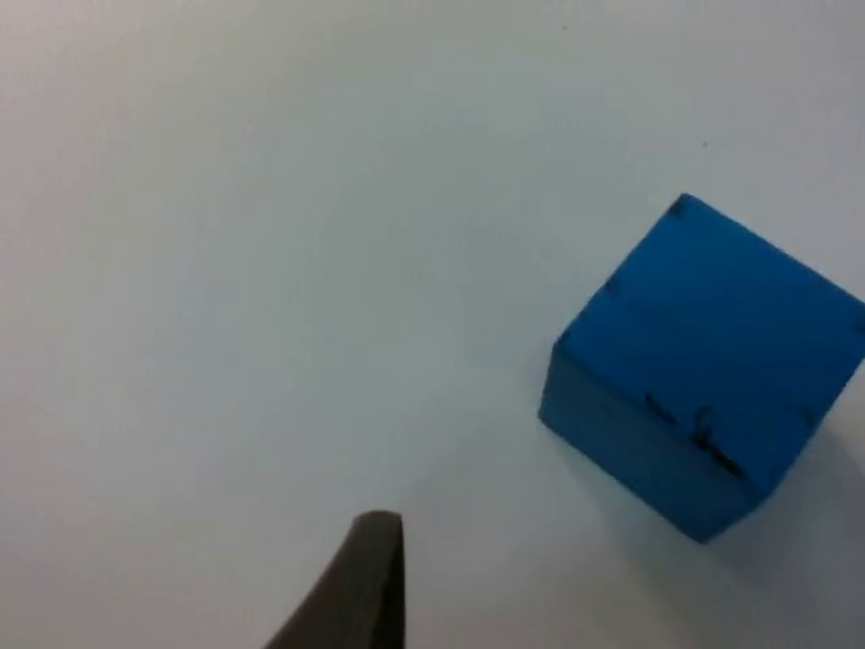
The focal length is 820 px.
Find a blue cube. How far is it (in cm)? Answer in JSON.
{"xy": [703, 367], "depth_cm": 16.1}
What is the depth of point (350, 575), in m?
0.094
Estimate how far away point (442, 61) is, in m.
0.253
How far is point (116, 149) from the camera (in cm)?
24.0
